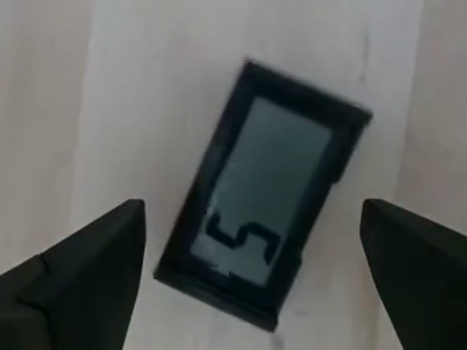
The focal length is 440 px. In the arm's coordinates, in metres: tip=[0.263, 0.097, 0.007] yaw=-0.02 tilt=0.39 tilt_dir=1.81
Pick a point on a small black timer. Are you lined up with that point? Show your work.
Small black timer: at (262, 193)
Where the gripper would land: (251, 212)
Error right in the image ≈ 0.003 m
Error up in the image ≈ 0.005 m
Image right, in the arm's axes = (cos(yaw), sin(yaw)) = (cos(-0.02), sin(-0.02)) = (1.000, -0.020)
Image up, in the arm's axes = (-sin(yaw), cos(yaw)) = (0.020, 1.000)
Move = error right × image right + error up × image up = 0.003 × (1.000, -0.020) + 0.005 × (0.020, 1.000) = (0.003, 0.005) m
New position = tip + move = (0.263, 0.097) + (0.003, 0.005) = (0.266, 0.102) m
Length of the move = √(0.003² + 0.005²) = 0.006 m
Lined up (within 0.02 m)? 0.006 < 0.02, so yes
